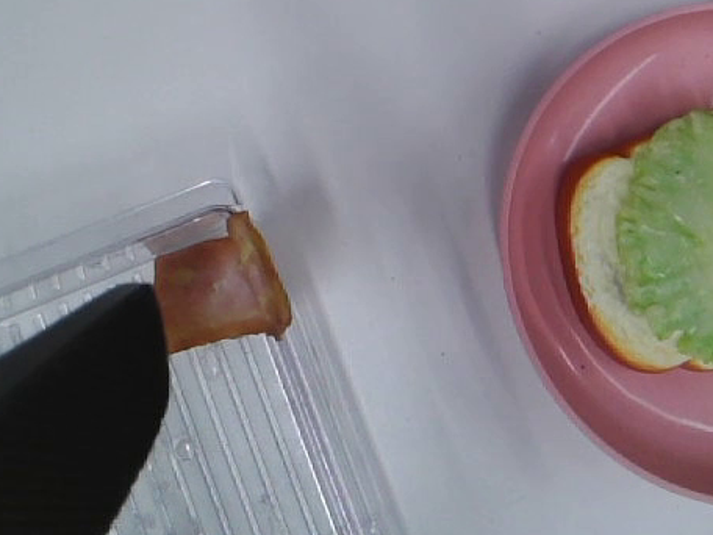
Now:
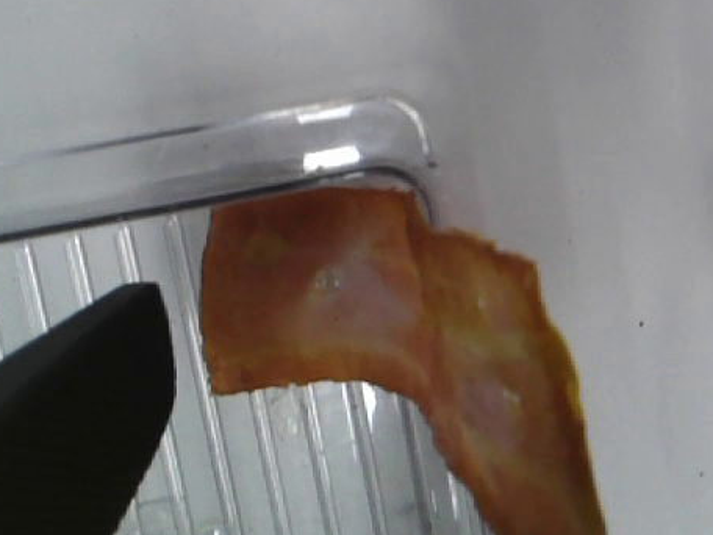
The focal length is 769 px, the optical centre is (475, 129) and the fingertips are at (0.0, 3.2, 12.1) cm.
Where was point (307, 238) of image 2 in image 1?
[203, 267]
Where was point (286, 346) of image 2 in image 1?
[203, 324]
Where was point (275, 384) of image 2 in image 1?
[199, 344]
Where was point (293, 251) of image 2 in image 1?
[197, 275]
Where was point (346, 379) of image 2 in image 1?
[236, 336]
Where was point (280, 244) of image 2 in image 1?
[191, 273]
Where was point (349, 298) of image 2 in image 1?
[231, 294]
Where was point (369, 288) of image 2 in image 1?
[241, 287]
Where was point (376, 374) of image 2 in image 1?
[250, 329]
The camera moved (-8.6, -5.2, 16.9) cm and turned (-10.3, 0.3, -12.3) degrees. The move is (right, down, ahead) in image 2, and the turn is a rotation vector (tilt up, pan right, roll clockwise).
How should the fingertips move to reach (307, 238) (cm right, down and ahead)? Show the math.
Match in image 1: (203, 267)
Lens distortion: small
With the camera's turn undone = (203, 267) rotated by (10.3, -0.3, 12.3) degrees = (193, 68)
Parallax in y = 68 - 238 = -170 px
Pixels from centre = 68 - 129 = -61 px
Depth = (focal length × move down - pixels from centre × move ahead) / parallax = (769 × (-5.2) - (-61) × 16.9) / (-170) = (-3998.8 - (-1030.9)) / (-170) = -2967.9 / (-170) = 17.5 cm
Right of the camera = (x - centre x) × depth / focal length = (307 - 475) × 17.5 / 769 = -3.8 cm
Down from the camera = (y - centre y) × depth / focal length = (238 - 129) × 17.5 / 769 = 2.5 cm
From the fingertips = (right, down, depth) - fingertips = (-3.8, 2.5, 17.5) - (0.0, 3.2, 12.1) = (-3.8, -0.7, 5.4) cm
Between the fingers? no
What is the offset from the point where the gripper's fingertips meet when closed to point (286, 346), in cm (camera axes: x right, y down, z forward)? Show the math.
Match in image 1: (203, 324)
Lens distortion: small
With the camera's turn undone = (203, 324) rotated by (10.3, -0.3, 12.3) degrees = (184, 122)
Parallax in y = 122 - 346 = -224 px
Pixels from centre = 122 - 129 = -7 px
Depth = (focal length × move down - pixels from centre × move ahead) / parallax = (769 × (-5.2) - (-7) × 16.9) / (-224) = (-3998.8 - (-118.3)) / (-224) = -3880.5 / (-224) = 17.3 cm
Right of the camera = (x - centre x) × depth / focal length = (286 - 475) × 17.3 / 769 = -4.3 cm
Down from the camera = (y - centre y) × depth / focal length = (346 - 129) × 17.3 / 769 = 4.9 cm
From the fingertips = (right, down, depth) - fingertips = (-4.3, 4.9, 17.3) - (0.0, 3.2, 12.1) = (-4.3, 1.7, 5.2) cm
Between the fingers? no
